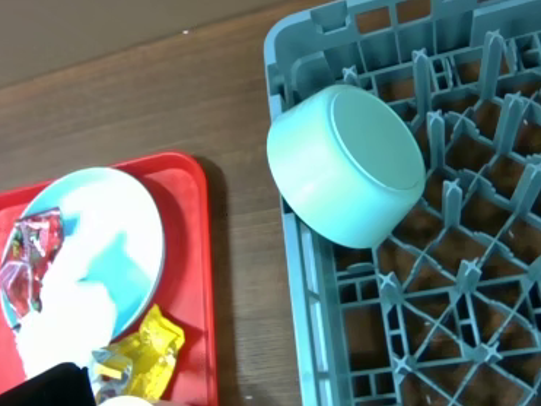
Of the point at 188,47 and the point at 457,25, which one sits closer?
the point at 457,25

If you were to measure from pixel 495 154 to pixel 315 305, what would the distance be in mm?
194

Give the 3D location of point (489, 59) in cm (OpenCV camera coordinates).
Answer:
(16.7, -11.0, 35.0)

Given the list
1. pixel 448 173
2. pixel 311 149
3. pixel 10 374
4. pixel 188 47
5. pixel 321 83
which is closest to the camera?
pixel 311 149

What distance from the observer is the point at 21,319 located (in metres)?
0.451

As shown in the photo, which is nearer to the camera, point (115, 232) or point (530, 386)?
point (530, 386)

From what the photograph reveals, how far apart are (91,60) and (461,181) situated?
0.454 metres

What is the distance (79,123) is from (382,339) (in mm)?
414

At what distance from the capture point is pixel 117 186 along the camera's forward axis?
489mm

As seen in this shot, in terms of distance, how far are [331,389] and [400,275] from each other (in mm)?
112

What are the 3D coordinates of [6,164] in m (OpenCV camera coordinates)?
(-0.308, -0.045, 0.579)

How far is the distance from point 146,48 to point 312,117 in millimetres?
334

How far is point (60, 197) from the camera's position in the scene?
508 mm

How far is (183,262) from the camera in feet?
1.478

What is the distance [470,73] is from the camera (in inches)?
15.86

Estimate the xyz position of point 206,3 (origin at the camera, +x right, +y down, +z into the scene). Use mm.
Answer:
(-67, -213, 517)

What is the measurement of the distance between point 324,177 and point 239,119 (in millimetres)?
219

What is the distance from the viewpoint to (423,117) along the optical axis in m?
0.403

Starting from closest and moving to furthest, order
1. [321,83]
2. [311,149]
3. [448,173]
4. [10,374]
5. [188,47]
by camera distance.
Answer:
[311,149] < [448,173] < [321,83] < [10,374] < [188,47]

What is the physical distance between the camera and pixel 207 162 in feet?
1.580

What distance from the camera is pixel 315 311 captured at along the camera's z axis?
31.9 centimetres

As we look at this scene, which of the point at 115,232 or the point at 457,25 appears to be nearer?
the point at 457,25

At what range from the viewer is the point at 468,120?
1.214ft
